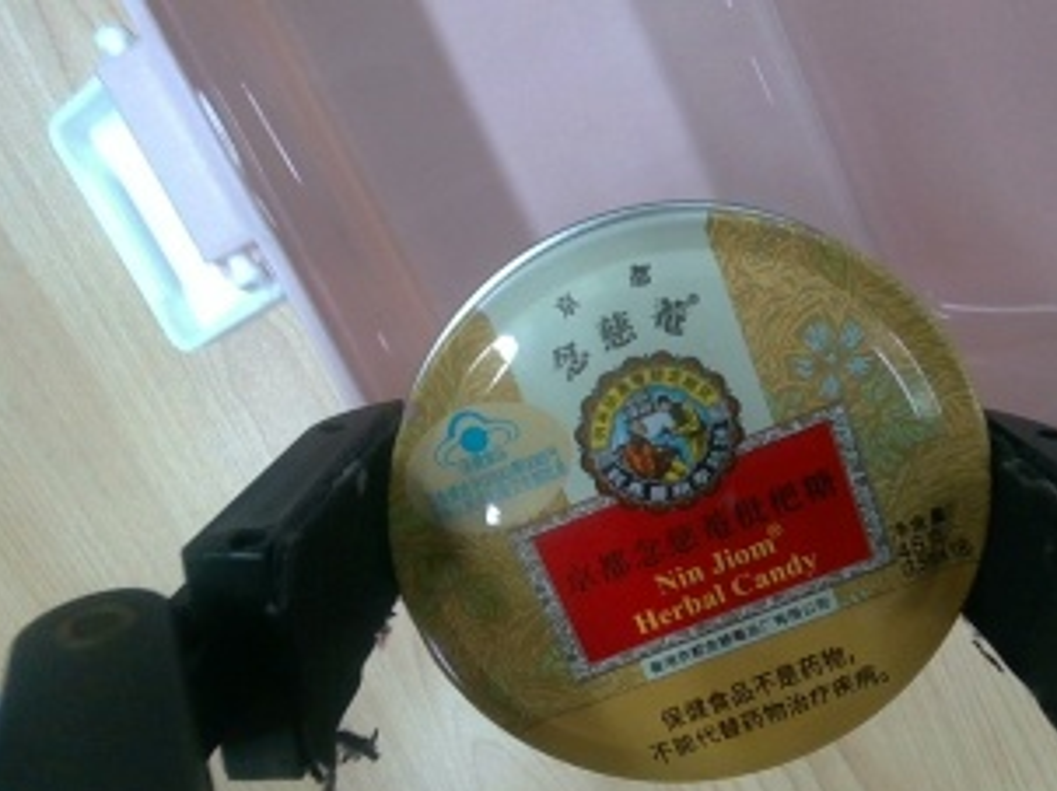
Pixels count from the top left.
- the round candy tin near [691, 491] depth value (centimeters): 8.0
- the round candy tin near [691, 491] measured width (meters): 0.065
